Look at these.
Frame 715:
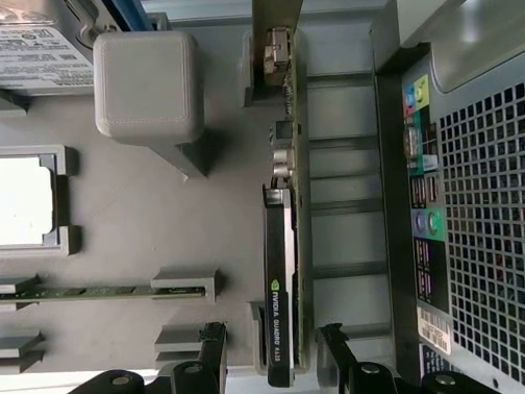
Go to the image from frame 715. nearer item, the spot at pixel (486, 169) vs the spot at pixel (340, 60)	spot at pixel (486, 169)
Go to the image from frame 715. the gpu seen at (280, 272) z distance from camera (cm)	17.6
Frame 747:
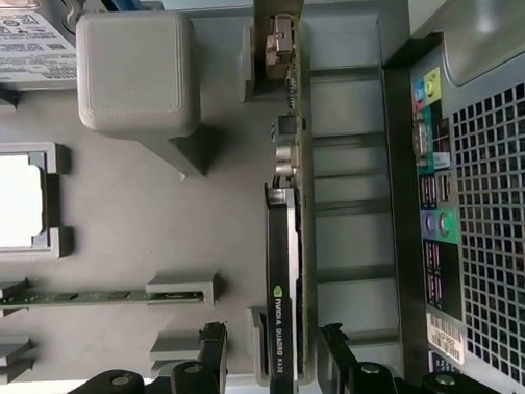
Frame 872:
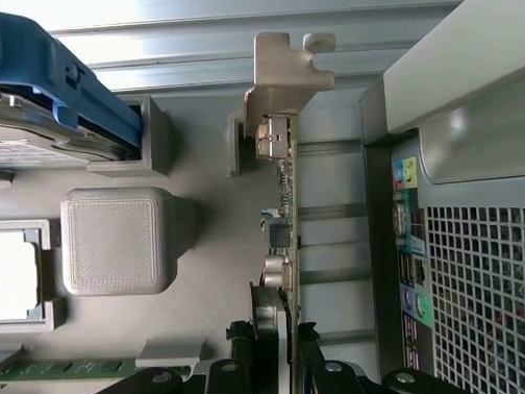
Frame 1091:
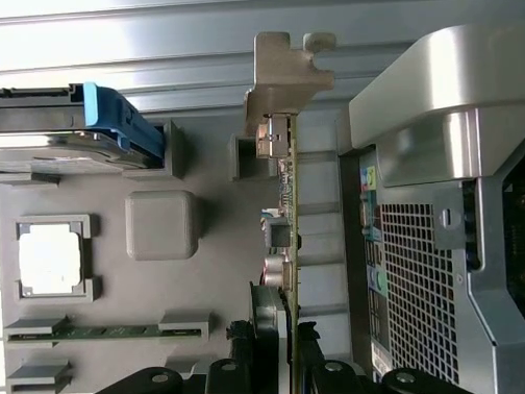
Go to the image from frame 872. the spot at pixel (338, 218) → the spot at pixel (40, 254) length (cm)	17.8
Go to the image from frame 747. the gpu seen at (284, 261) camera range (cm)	16.3
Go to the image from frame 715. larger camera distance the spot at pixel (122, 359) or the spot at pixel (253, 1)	spot at pixel (122, 359)
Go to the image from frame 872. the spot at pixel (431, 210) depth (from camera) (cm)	19.5
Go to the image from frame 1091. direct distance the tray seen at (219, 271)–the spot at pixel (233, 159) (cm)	8.8
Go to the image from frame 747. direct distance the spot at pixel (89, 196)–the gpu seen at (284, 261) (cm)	13.3
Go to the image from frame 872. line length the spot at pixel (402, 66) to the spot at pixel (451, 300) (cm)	10.4
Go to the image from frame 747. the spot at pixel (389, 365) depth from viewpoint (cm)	24.4
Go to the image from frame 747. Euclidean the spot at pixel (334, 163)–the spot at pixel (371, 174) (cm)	2.3
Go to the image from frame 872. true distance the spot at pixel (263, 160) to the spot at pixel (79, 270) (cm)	15.6
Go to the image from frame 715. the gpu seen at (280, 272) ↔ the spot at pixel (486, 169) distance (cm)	9.5
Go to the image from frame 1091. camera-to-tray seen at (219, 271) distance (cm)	30.8
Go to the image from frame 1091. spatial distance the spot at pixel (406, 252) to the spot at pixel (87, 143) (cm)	17.3
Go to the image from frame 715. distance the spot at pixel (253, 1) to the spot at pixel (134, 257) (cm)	16.4
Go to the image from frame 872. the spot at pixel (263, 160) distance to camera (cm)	24.8
